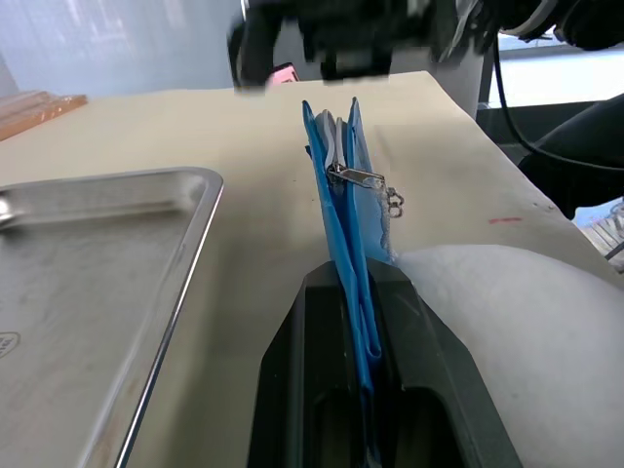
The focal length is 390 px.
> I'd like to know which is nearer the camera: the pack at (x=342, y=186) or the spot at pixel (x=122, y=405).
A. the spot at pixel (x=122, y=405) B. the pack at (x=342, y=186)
B
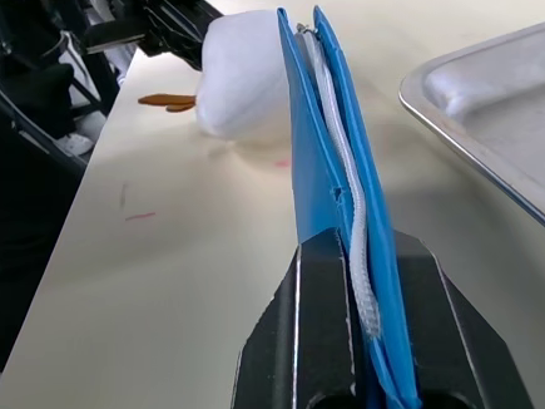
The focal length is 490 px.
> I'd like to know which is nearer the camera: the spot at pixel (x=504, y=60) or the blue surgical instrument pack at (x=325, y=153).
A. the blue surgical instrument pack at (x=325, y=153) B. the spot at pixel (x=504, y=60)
A
